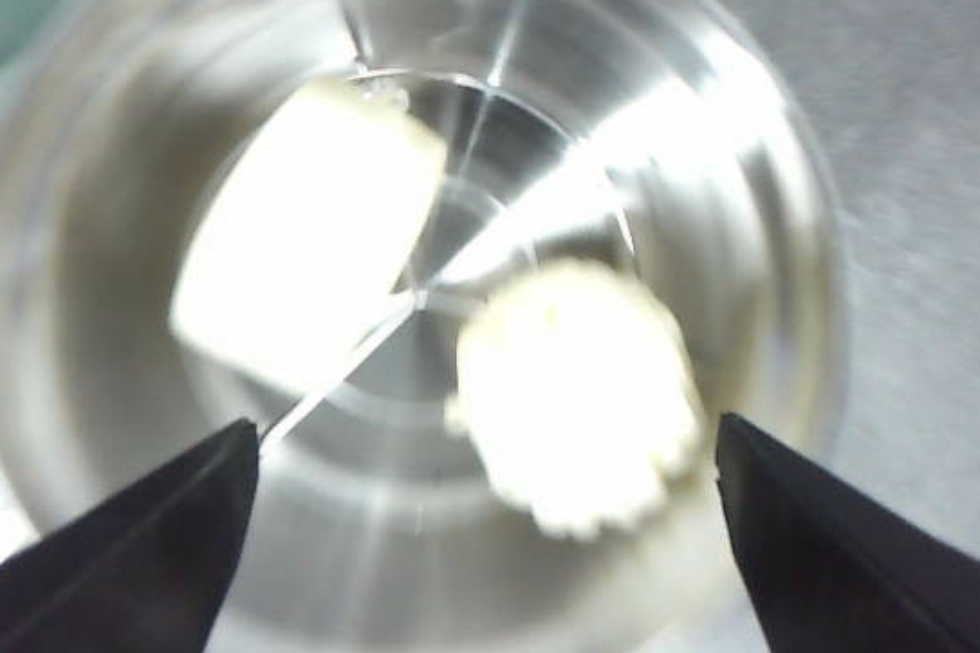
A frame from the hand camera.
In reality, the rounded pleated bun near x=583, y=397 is 2in wide.
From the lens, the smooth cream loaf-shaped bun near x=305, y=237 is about 6in away.
